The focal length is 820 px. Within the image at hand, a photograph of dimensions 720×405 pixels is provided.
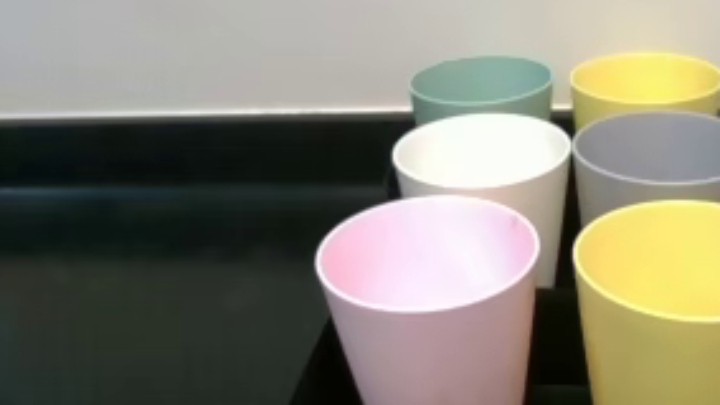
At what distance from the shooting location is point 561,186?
33.5 centimetres

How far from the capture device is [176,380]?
0.380 m

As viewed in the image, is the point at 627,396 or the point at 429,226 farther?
the point at 429,226

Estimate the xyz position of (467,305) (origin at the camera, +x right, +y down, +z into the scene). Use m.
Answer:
(0.033, 0.031, 0.243)

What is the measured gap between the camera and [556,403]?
0.322 m

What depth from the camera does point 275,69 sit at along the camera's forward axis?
52.5cm

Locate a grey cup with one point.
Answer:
(665, 168)

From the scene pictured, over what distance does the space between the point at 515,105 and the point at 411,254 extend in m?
0.134

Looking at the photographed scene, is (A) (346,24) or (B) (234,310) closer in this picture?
(B) (234,310)

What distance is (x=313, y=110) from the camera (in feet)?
1.738

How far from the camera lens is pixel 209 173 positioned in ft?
1.833

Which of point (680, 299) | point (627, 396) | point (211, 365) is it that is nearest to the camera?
point (627, 396)

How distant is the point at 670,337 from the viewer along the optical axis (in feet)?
0.724

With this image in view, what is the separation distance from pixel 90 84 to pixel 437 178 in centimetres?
29.2

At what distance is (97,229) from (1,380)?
5.75 inches

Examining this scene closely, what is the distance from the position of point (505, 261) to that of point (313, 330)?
5.49 inches

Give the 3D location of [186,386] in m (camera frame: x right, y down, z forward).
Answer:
(-0.076, 0.083, 0.375)

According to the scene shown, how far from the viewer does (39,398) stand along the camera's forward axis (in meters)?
0.385
